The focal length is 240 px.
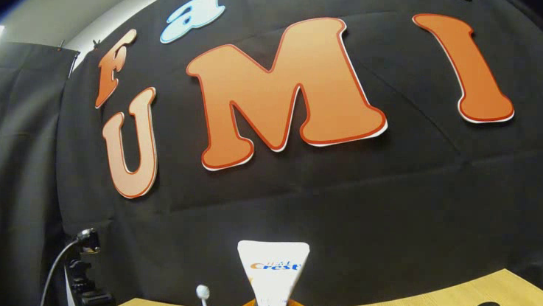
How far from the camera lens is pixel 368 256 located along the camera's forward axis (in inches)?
13.88

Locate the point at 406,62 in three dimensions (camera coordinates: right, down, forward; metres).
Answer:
(0.241, -0.204, 0.354)

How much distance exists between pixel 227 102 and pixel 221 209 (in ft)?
0.815

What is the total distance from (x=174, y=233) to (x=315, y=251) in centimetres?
34.0

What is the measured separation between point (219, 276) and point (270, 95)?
449 millimetres

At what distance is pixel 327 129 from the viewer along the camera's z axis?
397 mm

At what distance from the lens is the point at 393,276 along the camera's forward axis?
33.0cm

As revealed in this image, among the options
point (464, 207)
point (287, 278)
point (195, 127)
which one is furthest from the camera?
point (195, 127)

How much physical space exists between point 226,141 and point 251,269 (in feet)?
1.162

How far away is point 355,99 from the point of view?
0.382 m

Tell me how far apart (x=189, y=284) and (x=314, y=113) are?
537mm

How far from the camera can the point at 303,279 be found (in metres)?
0.388

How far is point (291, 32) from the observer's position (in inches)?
17.11

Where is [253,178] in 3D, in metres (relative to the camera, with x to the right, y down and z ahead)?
(-0.035, 0.053, 0.444)

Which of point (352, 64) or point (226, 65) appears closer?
point (352, 64)

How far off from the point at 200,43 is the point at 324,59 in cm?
32.2

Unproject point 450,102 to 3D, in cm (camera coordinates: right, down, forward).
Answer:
(31.2, -12.4, 32.2)

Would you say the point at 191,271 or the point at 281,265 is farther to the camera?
the point at 191,271

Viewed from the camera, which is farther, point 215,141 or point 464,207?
point 215,141

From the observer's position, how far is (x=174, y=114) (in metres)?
0.527

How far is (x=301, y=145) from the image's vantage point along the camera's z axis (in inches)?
16.32

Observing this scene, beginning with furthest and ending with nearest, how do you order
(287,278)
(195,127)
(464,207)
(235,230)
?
1. (195,127)
2. (235,230)
3. (464,207)
4. (287,278)

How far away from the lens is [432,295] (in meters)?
0.288
